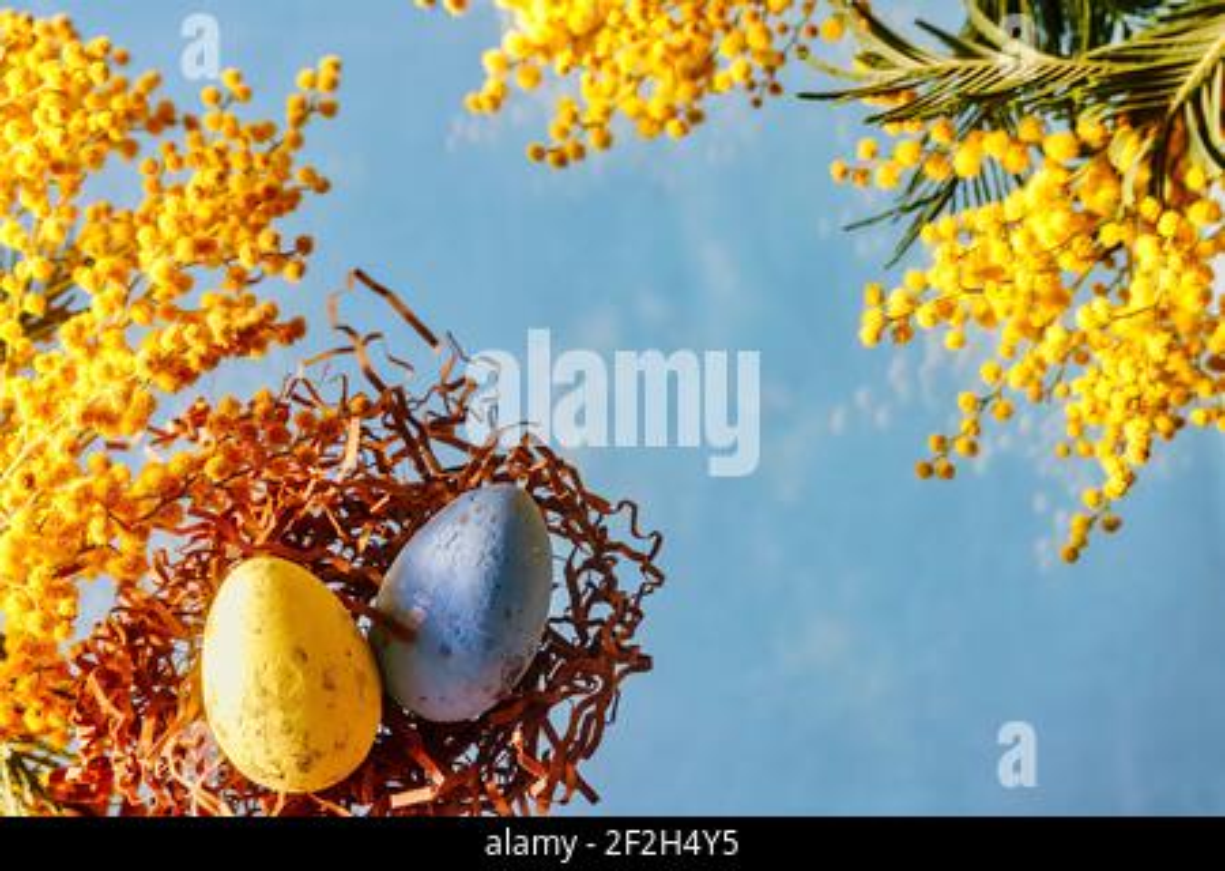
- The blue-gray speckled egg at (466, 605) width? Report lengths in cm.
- Approx. 3.1 cm
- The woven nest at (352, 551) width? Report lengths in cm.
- Approx. 11.1 cm
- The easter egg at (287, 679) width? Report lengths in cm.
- Approx. 3.0 cm
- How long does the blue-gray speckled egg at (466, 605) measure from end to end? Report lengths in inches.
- Approx. 1.8 in
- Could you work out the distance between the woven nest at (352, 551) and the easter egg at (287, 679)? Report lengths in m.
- Approx. 0.050 m
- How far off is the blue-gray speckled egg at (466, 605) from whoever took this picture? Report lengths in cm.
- Approx. 46.6 cm
